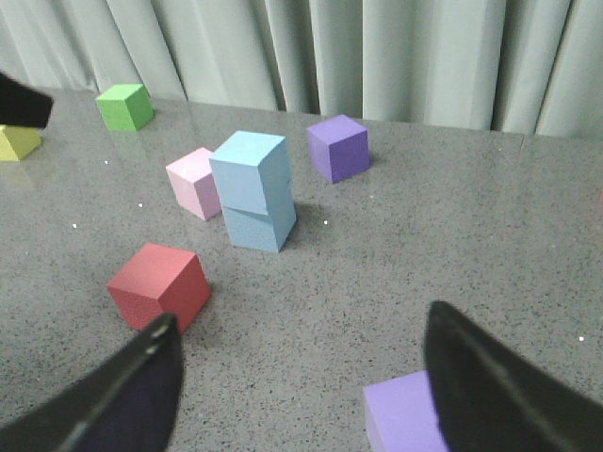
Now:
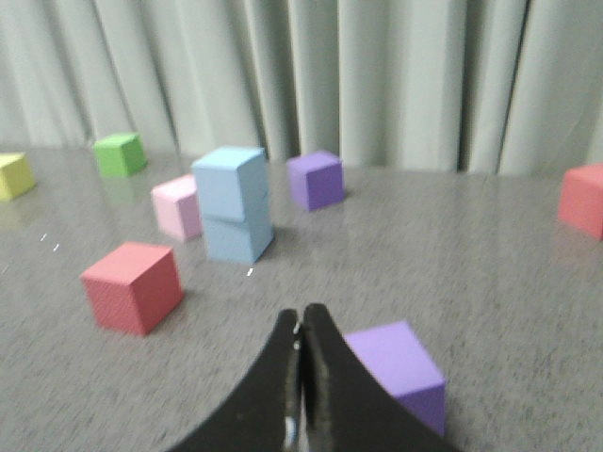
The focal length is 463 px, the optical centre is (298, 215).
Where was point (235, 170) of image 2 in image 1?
[256, 167]
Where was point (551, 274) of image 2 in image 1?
[592, 273]
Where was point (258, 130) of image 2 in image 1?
[271, 76]
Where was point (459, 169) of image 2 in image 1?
[493, 125]
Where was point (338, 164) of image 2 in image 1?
[363, 131]
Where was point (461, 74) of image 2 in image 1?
[504, 22]
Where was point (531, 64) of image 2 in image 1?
[586, 16]
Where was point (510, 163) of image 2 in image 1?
[550, 120]
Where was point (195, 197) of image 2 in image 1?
[212, 177]
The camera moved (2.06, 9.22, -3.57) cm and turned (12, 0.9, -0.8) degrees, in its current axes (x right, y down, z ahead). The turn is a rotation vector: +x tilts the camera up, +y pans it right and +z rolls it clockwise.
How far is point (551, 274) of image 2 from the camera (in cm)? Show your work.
In image 1: (592, 273)
Lens distortion: small
Without the rotation = (592, 273) rotated by (-12, -0.9, 0.8) degrees = (595, 379)
Disparity in y = 379 - 274 = 105 px
Pixels from centre = 379 - 215 = 164 px
Depth = (focal length · move down - pixels from centre · move ahead) / disparity = (463 · 9.22 - 164 · (-3.57)) / 105 = (4268.86 - (-585.48)) / 105 = 4854.34 / 105 = 46.2 cm
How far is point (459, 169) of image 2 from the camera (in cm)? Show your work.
In image 1: (493, 125)
Lens distortion: small
Without the rotation = (493, 125) rotated by (-12, -0.9, 0.8) degrees = (482, 226)
Disparity in y = 226 - 169 = 57 px
Pixels from centre = 226 - 215 = 11 px
Depth = (focal length · move down - pixels from centre · move ahead) / disparity = (463 · 9.22 - 11 · (-3.57)) / 57 = (4268.86 - (-39.27)) / 57 = 4308.13 / 57 = 75.6 cm
